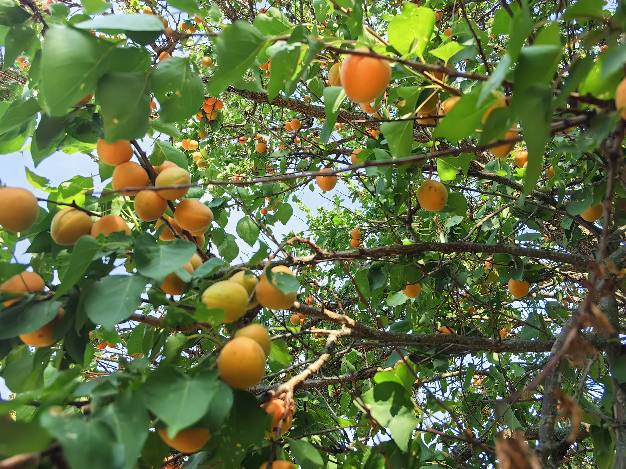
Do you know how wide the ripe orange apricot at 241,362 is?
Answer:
The estimated width of the ripe orange apricot at 241,362 is 4.3 centimetres.
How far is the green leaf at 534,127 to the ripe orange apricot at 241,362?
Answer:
From the green leaf at 534,127 to the ripe orange apricot at 241,362 it is 29.1 centimetres.
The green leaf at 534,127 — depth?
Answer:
Measured from the camera, the green leaf at 534,127 is 37.4 centimetres away.
